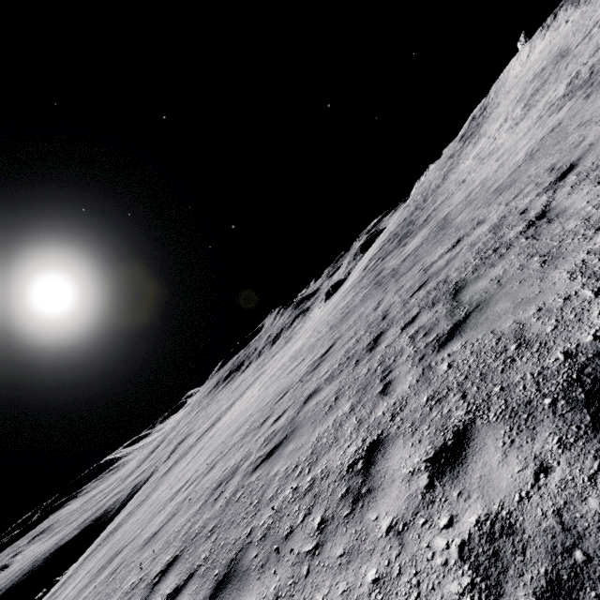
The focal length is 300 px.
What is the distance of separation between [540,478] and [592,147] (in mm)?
8740

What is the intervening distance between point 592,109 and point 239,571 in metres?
16.0

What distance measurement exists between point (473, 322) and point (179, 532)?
6.62m

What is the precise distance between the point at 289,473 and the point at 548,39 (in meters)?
76.2

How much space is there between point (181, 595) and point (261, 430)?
4.28 meters

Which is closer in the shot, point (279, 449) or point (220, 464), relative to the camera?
point (279, 449)

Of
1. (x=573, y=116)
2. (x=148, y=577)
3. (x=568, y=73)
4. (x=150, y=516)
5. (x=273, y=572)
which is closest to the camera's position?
(x=273, y=572)

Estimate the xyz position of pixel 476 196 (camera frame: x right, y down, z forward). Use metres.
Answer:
(8.81, -5.17, 14.96)

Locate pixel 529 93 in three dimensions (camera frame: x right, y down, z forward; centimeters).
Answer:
(2603, -2347, 3406)

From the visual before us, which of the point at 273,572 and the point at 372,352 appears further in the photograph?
the point at 372,352

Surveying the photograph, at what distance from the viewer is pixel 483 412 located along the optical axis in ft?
8.87

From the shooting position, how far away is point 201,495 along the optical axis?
6984mm

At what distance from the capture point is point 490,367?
3.16 metres

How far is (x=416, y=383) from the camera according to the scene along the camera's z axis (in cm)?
400

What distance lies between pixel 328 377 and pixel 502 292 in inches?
173

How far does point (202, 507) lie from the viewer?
6098 mm

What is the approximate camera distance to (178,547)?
519 cm

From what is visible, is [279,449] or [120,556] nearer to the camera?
[279,449]

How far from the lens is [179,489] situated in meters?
10.1

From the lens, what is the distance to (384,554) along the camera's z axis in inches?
87.4

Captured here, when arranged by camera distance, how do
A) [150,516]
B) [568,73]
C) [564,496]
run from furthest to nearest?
[568,73]
[150,516]
[564,496]

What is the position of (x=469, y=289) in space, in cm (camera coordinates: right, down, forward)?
(312, -20, 554)

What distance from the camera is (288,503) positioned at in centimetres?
382
